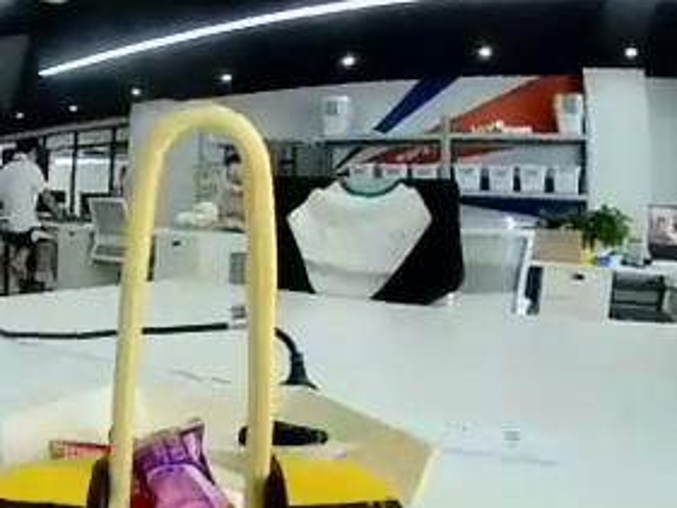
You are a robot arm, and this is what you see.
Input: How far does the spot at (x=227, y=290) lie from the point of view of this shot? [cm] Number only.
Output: 99.4
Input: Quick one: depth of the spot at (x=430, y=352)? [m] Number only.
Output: 0.583
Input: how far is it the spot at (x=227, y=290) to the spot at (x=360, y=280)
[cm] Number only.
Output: 27.0
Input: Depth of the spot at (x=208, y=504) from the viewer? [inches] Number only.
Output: 6.2
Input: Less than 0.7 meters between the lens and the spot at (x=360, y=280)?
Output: No.
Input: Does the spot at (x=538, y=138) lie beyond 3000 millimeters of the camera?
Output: Yes.
